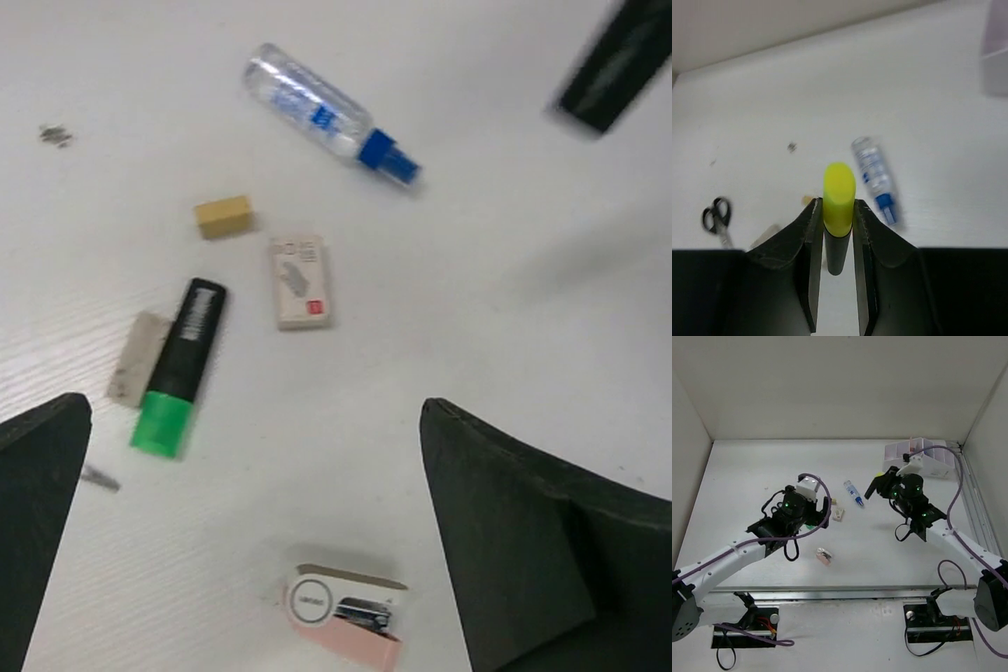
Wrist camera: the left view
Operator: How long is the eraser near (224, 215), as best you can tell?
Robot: roughly 34 mm
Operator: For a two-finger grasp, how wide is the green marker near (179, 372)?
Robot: roughly 27 mm
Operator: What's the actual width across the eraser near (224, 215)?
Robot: roughly 22 mm
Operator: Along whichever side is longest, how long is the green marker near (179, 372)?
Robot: roughly 104 mm
